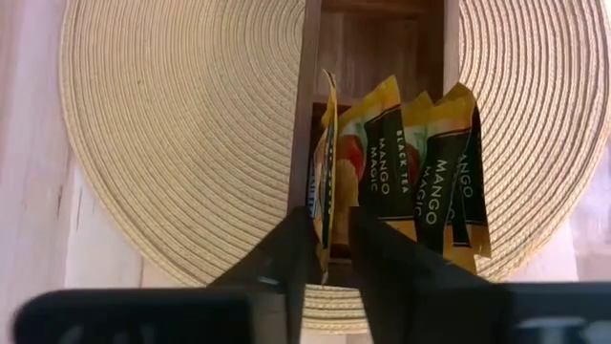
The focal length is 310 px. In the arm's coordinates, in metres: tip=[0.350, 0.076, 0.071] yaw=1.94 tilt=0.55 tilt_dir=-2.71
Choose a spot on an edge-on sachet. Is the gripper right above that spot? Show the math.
Edge-on sachet: pixel (326, 172)
Where the gripper would land: (333, 223)
Gap right in the image ≈ -0.002 m
Gap up in the image ≈ 0.019 m
Image right, in the arm's axes = (cos(yaw), sin(yaw)) = (cos(1.94), sin(1.94)) = (-0.361, 0.933)
Image up, in the arm's axes = (-sin(yaw), cos(yaw)) = (-0.933, -0.361)
Move = gap right × image right + gap up × image up = -0.002 × (-0.361, 0.933) + 0.019 × (-0.933, -0.361) = (-0.017, -0.009) m
Target = tip + move = (0.350, 0.076) + (-0.017, -0.009) = (0.333, 0.067) m
Distance to move = √((-0.017)² + (-0.009)²) = 0.019 m
Lined up (within 0.02 m)? 0.019 < 0.02, so yes
